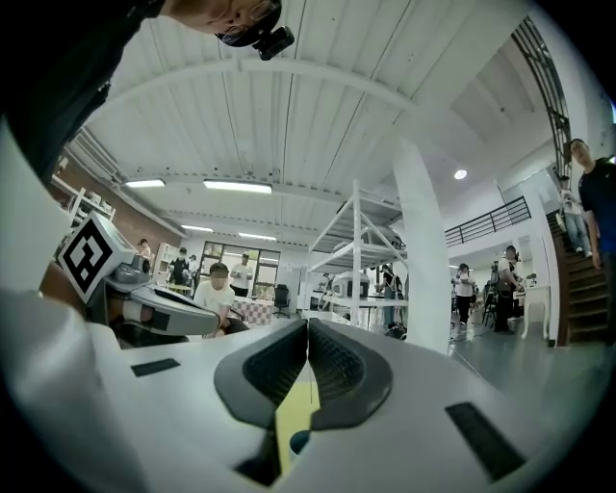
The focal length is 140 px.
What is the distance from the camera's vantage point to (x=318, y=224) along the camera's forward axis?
4.033 metres

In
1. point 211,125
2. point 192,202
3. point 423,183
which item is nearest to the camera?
point 423,183

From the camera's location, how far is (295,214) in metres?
3.561

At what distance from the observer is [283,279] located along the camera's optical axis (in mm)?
4800

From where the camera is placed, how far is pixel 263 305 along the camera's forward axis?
6.901 ft

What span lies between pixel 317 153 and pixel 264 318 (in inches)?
100.49

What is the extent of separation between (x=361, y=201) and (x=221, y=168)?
95.02 inches

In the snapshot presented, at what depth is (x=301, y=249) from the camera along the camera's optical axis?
505.8 cm

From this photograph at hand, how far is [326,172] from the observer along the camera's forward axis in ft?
7.111

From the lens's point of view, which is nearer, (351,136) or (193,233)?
(351,136)

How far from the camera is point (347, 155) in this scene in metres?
1.799

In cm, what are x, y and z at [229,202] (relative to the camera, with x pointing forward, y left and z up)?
(319.6, 194.6, 107.1)

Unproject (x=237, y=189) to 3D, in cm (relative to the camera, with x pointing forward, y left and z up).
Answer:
(212.0, 117.0, 93.1)

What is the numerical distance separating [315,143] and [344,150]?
0.400 metres

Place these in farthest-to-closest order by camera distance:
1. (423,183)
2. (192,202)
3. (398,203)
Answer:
1. (192,202)
2. (398,203)
3. (423,183)

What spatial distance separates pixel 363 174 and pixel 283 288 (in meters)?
4.029

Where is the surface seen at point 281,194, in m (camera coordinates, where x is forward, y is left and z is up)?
(2.471, 0.498, 0.937)

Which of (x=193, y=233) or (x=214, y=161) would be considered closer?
(x=214, y=161)

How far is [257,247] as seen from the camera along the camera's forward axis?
15.611ft

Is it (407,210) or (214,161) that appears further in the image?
(214,161)

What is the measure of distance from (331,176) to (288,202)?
47.22 inches

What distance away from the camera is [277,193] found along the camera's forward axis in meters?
2.443

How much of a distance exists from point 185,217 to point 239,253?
212.2 centimetres
